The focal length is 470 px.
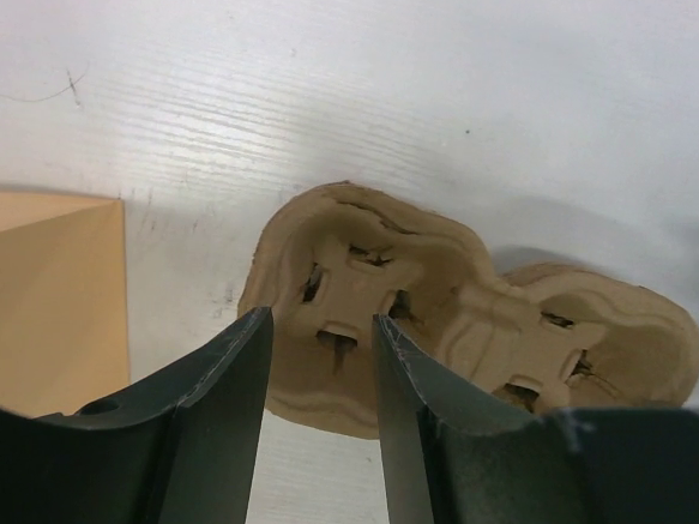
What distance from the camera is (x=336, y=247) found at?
230mm

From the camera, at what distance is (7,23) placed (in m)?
0.225

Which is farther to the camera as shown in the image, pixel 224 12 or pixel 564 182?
pixel 564 182

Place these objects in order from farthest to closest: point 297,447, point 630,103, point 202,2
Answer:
point 297,447 > point 630,103 > point 202,2

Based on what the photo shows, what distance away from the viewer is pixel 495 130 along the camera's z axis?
0.252 meters

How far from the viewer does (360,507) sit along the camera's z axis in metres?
0.301

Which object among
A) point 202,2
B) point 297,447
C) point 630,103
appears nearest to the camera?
point 202,2

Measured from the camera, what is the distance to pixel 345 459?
292 mm

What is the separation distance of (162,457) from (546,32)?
0.263 meters

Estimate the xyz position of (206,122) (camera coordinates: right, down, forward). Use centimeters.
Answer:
(-7.4, -7.2, 24.1)

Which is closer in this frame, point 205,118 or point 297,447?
point 205,118

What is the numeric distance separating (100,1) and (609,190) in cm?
28.2

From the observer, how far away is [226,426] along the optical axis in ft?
0.304

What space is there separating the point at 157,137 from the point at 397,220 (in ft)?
0.447

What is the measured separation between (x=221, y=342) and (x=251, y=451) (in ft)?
0.103

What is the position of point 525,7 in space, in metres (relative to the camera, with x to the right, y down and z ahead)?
(0.089, -0.128, 0.240)

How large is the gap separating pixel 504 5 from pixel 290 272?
6.81 inches

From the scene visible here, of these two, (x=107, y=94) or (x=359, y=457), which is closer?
(x=107, y=94)

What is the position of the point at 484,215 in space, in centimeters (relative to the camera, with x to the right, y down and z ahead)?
(7.4, -2.6, 26.2)

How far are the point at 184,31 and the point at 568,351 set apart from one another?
0.257 meters

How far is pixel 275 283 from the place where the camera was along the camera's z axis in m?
0.191

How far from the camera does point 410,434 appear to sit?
0.068 m

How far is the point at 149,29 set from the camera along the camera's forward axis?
0.230 meters
